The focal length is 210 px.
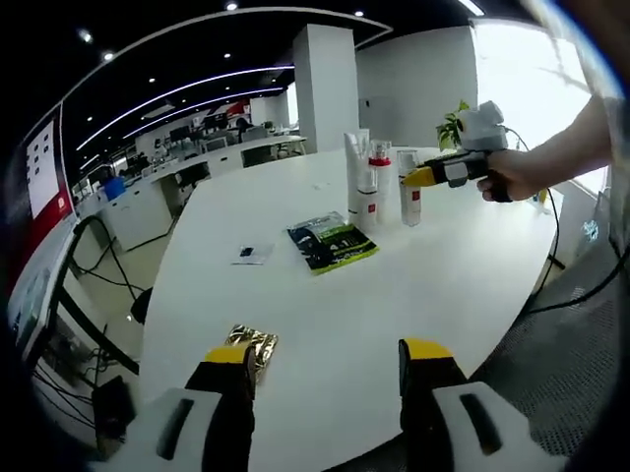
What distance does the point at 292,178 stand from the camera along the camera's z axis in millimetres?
712

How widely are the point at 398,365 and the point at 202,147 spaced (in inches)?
153.49

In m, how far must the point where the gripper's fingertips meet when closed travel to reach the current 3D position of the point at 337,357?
0.095

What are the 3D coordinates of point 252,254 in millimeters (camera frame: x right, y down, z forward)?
(-127, 11, 353)

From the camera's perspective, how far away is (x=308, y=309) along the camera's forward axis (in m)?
0.250

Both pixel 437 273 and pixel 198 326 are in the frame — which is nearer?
pixel 198 326

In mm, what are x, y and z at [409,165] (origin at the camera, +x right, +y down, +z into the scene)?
(126, -122, 273)

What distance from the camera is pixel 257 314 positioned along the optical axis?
0.247m

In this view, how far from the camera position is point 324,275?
0.298 meters

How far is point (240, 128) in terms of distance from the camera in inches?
134.74

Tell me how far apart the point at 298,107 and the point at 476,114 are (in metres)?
3.064

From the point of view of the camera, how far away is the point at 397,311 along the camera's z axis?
0.771 ft

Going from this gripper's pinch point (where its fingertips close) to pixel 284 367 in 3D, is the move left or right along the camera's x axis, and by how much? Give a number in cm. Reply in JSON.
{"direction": "left", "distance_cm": 3.8}

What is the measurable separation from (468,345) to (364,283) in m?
0.162

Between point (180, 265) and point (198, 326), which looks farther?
point (180, 265)

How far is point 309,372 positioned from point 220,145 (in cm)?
380.0

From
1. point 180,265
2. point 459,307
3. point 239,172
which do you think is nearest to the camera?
point 459,307

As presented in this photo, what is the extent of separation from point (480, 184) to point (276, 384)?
0.383 m

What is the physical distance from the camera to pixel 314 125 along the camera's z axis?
240.1cm

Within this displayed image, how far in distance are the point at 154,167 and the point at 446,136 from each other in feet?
16.907

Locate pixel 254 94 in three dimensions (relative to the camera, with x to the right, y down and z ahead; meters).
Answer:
(-1.979, -4.354, 4.475)

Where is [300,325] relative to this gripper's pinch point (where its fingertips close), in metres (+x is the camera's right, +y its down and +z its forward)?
(-0.025, 0.041, 0.106)

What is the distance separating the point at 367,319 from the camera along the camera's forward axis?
231 mm

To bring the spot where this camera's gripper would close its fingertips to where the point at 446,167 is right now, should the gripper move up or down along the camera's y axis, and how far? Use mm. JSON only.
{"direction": "up", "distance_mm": 160}

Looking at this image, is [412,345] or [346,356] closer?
[412,345]

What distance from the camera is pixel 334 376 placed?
0.177m

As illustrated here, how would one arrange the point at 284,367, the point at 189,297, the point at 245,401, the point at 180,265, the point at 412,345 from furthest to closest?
the point at 180,265, the point at 189,297, the point at 284,367, the point at 412,345, the point at 245,401
